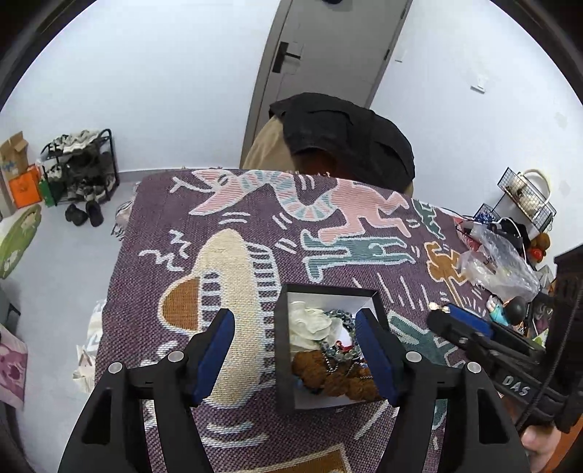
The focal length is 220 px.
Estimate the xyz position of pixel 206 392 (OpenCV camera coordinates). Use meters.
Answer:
(-0.031, 0.050, 0.065)

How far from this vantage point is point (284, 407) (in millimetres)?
151

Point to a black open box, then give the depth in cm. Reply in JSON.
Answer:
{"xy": [284, 349], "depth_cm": 17.5}

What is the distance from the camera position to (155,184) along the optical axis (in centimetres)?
30.9

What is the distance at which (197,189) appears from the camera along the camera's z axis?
336 millimetres

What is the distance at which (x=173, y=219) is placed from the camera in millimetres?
291

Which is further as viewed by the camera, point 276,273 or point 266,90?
point 266,90

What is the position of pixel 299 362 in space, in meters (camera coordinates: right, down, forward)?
(0.005, 0.085, 0.160)

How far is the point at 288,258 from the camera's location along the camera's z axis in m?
0.30

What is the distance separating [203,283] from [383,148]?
61.6cm

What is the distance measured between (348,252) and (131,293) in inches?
11.99

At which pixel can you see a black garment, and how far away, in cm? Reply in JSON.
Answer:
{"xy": [346, 142], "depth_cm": 57.2}

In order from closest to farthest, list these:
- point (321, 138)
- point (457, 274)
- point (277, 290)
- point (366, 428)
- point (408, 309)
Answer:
point (366, 428)
point (277, 290)
point (408, 309)
point (457, 274)
point (321, 138)

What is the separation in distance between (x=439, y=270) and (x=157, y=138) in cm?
172.5

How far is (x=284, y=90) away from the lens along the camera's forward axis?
122.4 cm

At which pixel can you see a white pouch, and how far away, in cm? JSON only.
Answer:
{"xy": [310, 322], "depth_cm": 21.1}

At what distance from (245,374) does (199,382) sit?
147mm

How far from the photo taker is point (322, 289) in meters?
0.21

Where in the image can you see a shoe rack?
(80, 167)

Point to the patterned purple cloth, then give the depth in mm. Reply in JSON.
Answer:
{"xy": [255, 233], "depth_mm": 319}

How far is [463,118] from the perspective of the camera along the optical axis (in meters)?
0.74

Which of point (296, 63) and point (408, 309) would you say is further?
point (296, 63)
